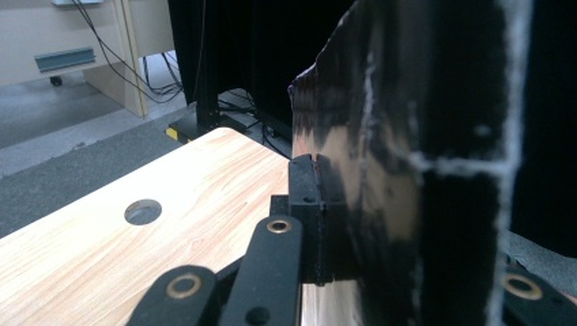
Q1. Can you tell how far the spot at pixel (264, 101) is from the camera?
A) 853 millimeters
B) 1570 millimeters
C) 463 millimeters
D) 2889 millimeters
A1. B

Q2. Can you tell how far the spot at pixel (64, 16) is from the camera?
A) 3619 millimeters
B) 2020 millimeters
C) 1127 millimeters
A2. C

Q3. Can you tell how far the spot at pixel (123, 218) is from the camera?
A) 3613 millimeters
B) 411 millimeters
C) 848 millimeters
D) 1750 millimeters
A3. B

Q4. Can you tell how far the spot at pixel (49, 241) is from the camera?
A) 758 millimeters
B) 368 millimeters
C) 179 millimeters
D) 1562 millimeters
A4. B

